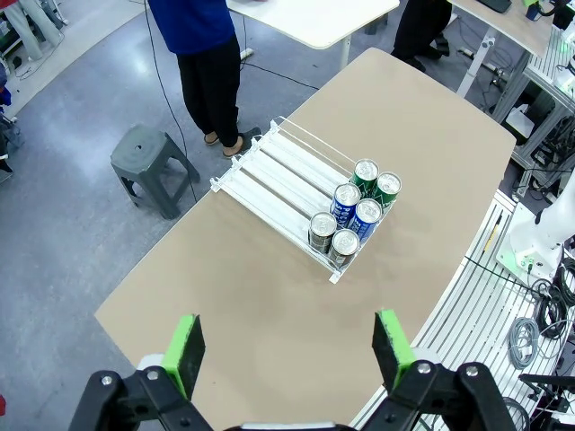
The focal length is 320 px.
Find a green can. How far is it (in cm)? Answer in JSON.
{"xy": [366, 171], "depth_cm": 63.9}
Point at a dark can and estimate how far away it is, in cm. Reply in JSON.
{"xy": [322, 224], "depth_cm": 61.5}
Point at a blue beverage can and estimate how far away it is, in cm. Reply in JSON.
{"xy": [348, 195], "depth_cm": 61.8}
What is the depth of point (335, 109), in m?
0.88
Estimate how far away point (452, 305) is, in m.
0.79
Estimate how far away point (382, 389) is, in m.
0.69
